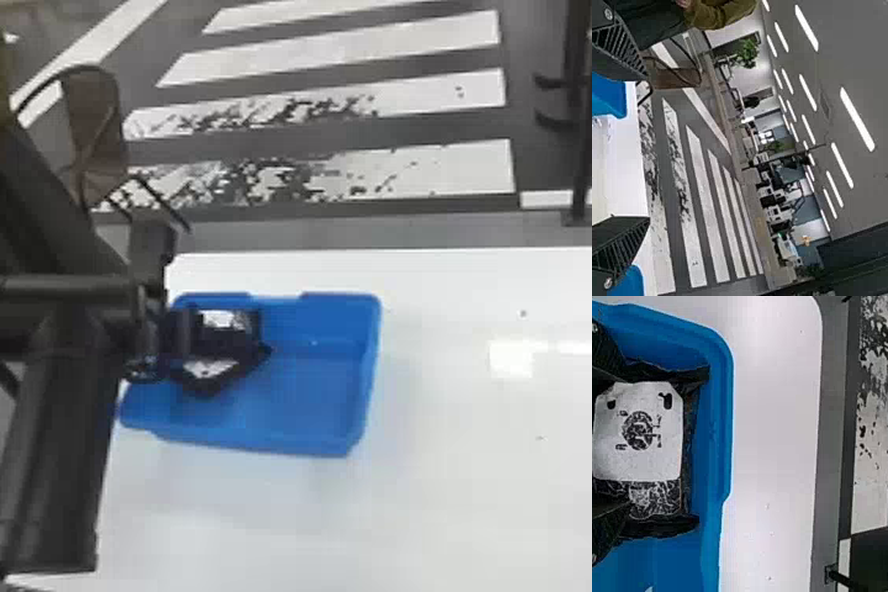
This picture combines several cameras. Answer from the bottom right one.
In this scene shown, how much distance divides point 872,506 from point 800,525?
1.67m

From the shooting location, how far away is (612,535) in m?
0.14

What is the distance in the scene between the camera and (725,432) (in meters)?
0.19

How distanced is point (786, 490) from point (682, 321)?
0.749 ft

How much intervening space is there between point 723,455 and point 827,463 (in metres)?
1.42

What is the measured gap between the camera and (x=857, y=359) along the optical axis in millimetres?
1650

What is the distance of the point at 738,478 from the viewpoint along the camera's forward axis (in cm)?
28.8

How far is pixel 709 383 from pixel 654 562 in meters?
0.17

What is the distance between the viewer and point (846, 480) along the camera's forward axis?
1626 millimetres

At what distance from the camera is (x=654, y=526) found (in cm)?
18.0

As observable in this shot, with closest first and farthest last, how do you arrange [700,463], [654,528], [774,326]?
[654,528] < [700,463] < [774,326]

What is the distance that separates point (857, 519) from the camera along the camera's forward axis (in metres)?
1.70

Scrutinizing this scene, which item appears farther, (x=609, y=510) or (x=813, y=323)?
(x=813, y=323)

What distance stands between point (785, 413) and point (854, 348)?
1.54 meters

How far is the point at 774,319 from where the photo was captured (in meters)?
0.31

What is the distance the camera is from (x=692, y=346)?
0.590 feet

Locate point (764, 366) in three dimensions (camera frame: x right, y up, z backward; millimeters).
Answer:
(27, 87, -304)

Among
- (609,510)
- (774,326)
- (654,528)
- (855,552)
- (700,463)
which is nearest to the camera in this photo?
(609,510)

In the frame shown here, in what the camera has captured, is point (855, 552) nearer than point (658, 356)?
No

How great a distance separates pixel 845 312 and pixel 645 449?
5.695ft

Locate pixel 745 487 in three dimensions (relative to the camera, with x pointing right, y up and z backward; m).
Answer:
(0.006, -0.048, -0.294)

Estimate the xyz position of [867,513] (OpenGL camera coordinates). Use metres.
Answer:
(0.813, -0.447, -1.760)

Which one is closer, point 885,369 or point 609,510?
point 609,510
